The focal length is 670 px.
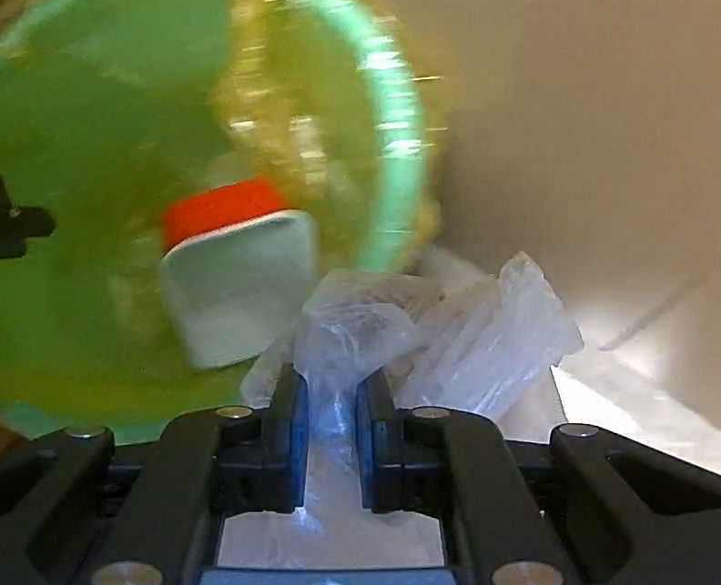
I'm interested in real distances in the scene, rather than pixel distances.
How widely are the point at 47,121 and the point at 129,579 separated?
0.405m

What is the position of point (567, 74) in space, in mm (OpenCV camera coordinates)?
(93, -95, 281)

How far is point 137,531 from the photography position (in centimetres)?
6.6

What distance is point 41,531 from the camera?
65 mm

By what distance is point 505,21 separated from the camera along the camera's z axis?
0.905 feet

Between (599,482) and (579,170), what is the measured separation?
29.2 centimetres

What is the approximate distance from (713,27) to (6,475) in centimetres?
23.6

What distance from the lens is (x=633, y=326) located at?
17.70 inches

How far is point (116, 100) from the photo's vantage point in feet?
1.332

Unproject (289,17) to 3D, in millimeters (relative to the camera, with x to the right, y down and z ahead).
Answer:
(-38, -149, 349)

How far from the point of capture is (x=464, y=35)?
0.305 m

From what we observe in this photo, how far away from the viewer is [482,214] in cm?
45.7

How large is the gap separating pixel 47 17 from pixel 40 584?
40.6cm

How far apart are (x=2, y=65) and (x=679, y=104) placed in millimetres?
385

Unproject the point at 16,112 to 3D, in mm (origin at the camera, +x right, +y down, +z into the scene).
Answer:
(-220, -112, 385)

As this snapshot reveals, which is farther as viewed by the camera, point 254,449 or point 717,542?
point 254,449

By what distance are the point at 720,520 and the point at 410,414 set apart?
0.158 feet

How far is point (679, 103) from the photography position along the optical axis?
246mm

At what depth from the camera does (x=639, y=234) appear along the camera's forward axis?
35.4 cm

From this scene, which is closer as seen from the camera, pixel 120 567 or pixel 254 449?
pixel 120 567
